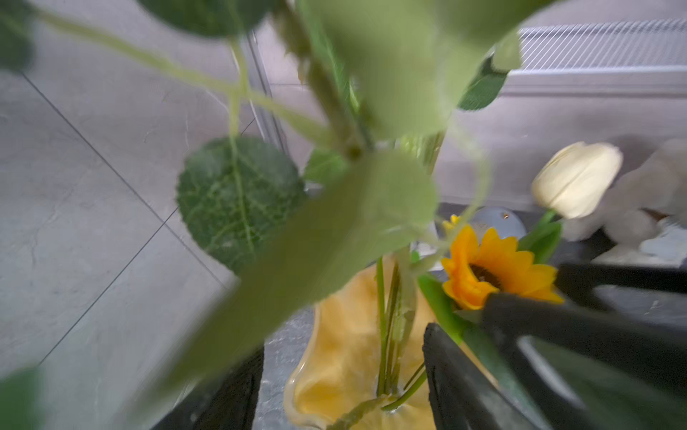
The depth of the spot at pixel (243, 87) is 0.445 meters.
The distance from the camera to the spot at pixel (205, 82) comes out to 0.375 meters.
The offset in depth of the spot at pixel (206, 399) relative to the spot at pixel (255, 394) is -0.027 meters.
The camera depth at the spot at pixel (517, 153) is 0.454 meters.
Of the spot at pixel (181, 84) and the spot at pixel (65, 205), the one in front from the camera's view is the spot at pixel (65, 205).
